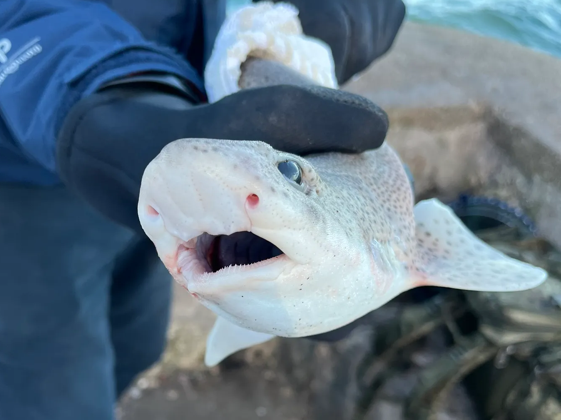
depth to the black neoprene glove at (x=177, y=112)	13.8 in
